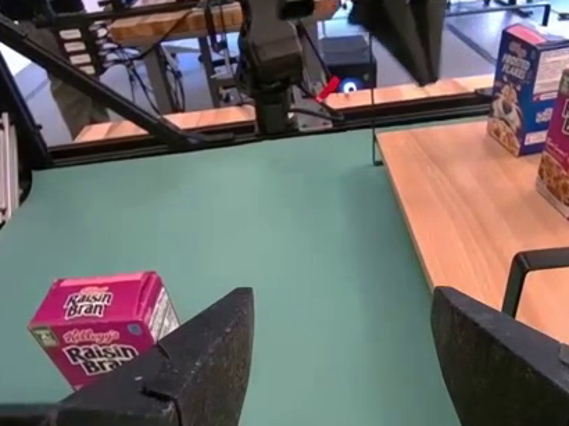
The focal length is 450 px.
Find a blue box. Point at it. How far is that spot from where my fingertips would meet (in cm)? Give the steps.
Where the fingertips would meet: pixel (356, 310), depth ≈ 10.9 cm
Blue box: pixel (528, 71), depth ≈ 44.9 cm
Ahead = object depth − fingertip depth = 44.9 − 10.9 = 34.0 cm
Right of the fingertips ≈ 20.5 cm
Down from the fingertips ≈ -18.1 cm
Straight-line distance = √(ahead² + right² + down²) = √(34.0² + 20.5² + (-18.1)²) = 43.6 cm
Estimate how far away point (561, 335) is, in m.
0.313
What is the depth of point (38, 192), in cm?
64.1
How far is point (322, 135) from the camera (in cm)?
68.6
